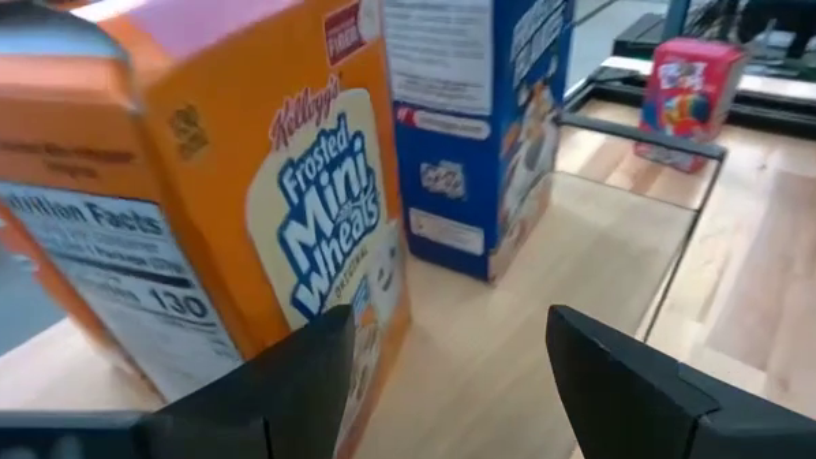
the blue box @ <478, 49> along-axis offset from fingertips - 4 cm
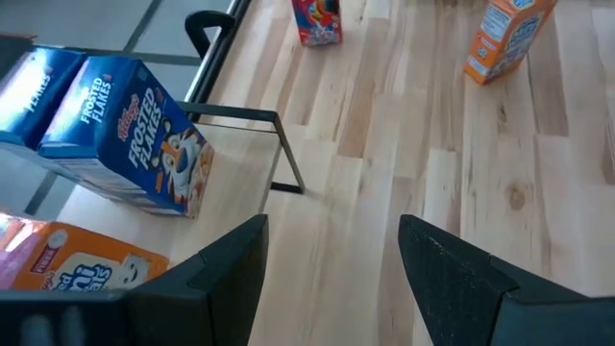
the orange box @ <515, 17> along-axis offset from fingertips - 31 cm
